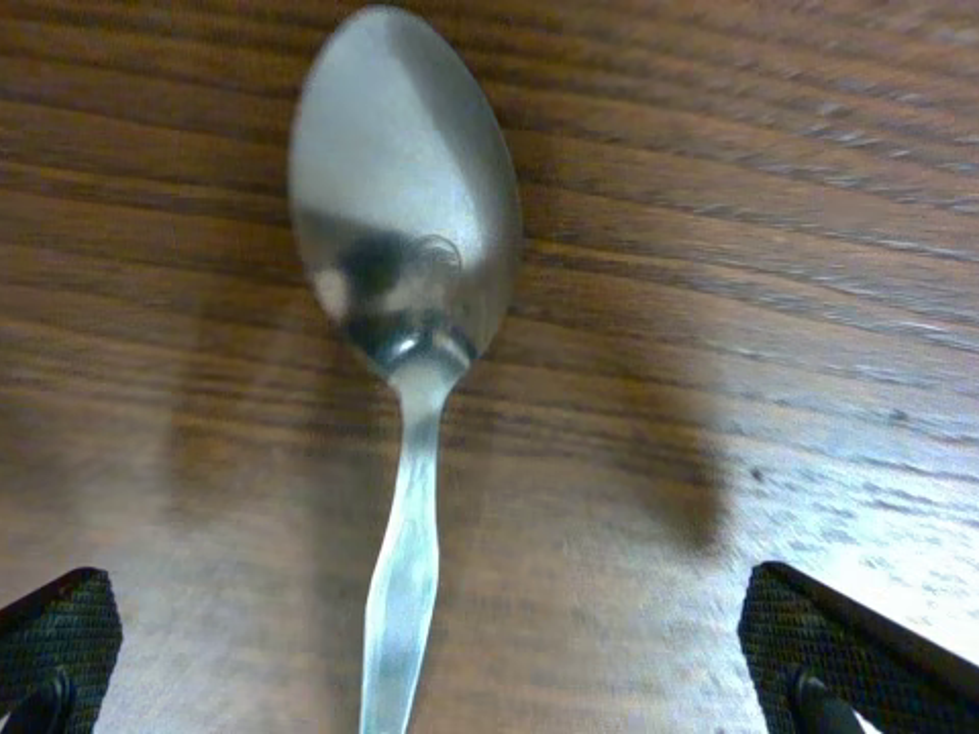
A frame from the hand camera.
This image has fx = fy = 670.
Question: What is the Euclidean distance from the gripper fingertips to the spoon at column 406, row 221?
[a] 2.1 inches
[b] 5.2 inches
[c] 1.4 inches
[d] 3.3 inches
Answer: a

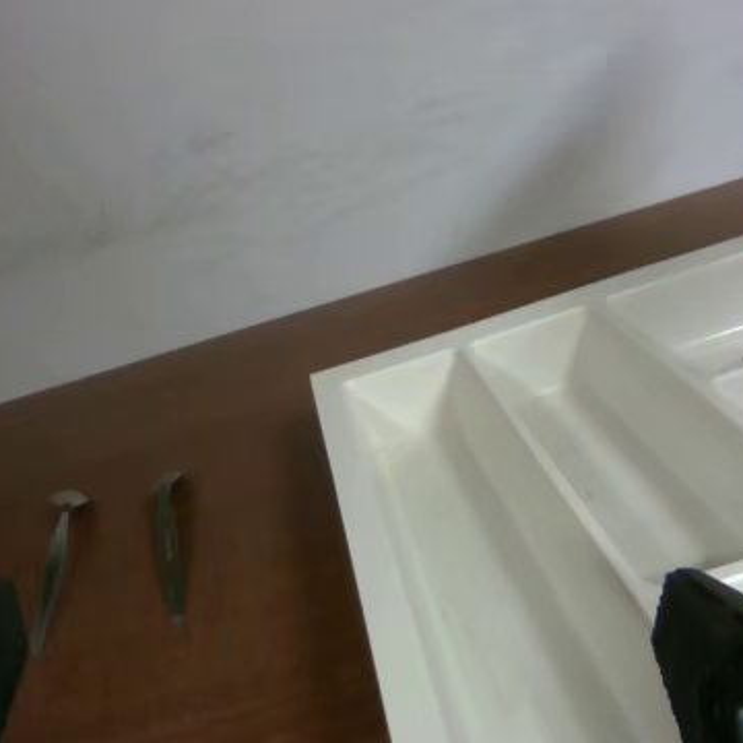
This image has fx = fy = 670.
Question: What is the Euclidean distance from the gripper fingertips to the spoon at column 69, row 502?
[a] 15.9 inches
[b] 9.8 inches
Answer: a

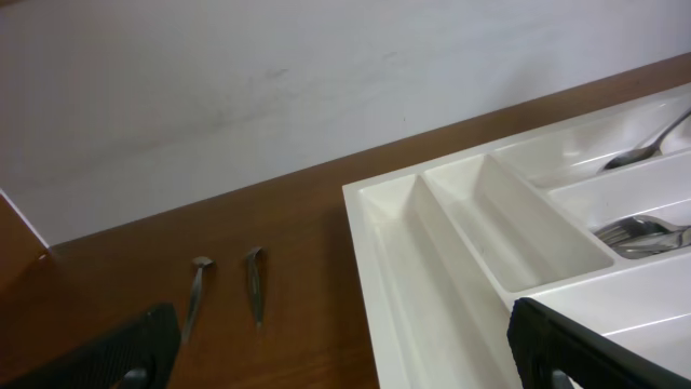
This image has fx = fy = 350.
Question: What is the Euclidean distance from the gripper fingertips to the spoon at column 202, row 263?
[a] 15.9 inches
[b] 7.4 inches
Answer: a

